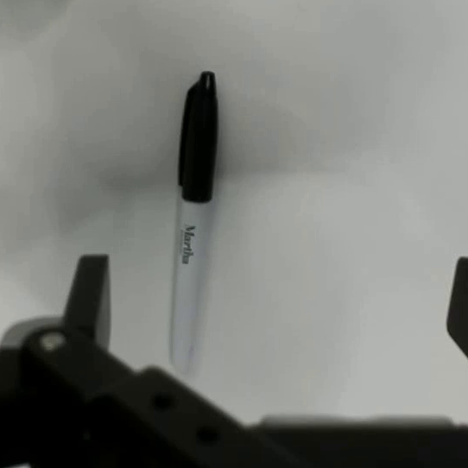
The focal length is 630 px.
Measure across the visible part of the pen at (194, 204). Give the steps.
True span ≈ 14.2 cm
Edge pixels: (184, 372), (202, 73)
Span in the image = √((202 − 184)² + (372 − 73)²) = 300 px
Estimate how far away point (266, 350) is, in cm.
30.2
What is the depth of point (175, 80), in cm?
26.8
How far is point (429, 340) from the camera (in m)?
0.295
